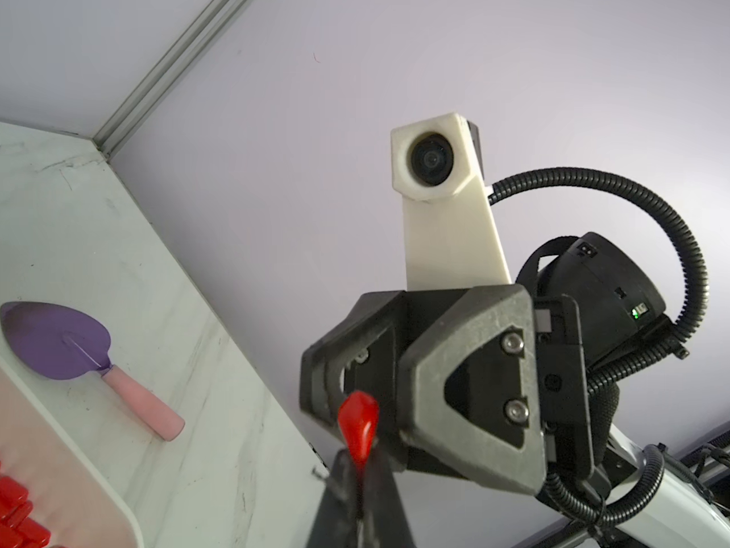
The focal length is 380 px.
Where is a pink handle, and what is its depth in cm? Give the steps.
Pixel: (156, 413)
Opposite edges: (109, 370), (178, 433)
Apparent size = √((178 - 109)² + (433 - 370)²) = 93 px
True size ≈ 9.9 cm
Distance = focal length × true size / apparent size = 380 × 9.9 / 93 = 40.5 cm
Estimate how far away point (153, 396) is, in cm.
42.5
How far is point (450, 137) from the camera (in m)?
0.17
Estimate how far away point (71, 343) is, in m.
0.39
